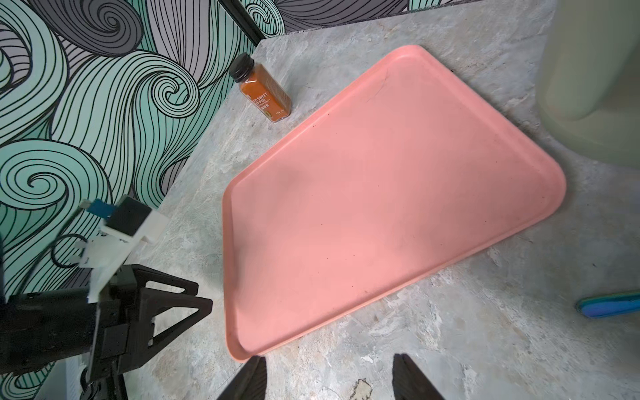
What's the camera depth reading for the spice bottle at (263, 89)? 0.371 m
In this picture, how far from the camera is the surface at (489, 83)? 0.239 m
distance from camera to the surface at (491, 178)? 0.206 m
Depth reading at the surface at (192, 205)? 0.467 m
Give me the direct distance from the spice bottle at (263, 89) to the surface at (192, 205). 0.269 m
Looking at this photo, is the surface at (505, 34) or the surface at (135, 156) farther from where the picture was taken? The surface at (135, 156)
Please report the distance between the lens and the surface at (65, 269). 0.508 m
